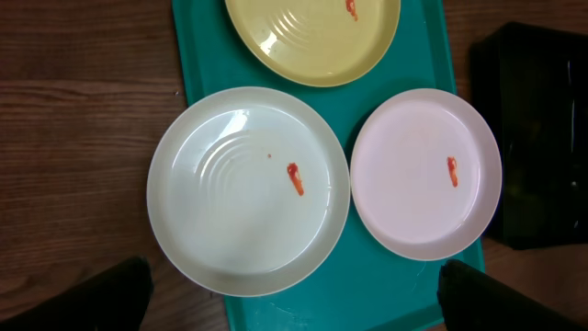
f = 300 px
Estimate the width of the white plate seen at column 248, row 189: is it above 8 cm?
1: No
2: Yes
2
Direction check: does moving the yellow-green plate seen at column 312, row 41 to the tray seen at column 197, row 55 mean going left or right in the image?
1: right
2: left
2
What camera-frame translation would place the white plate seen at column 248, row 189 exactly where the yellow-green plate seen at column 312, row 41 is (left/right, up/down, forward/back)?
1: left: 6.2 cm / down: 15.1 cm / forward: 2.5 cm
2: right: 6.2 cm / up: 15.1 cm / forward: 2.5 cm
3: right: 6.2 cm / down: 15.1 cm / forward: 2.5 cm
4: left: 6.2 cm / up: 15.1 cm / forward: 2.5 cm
2
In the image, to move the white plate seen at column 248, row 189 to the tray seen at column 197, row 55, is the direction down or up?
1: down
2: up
2
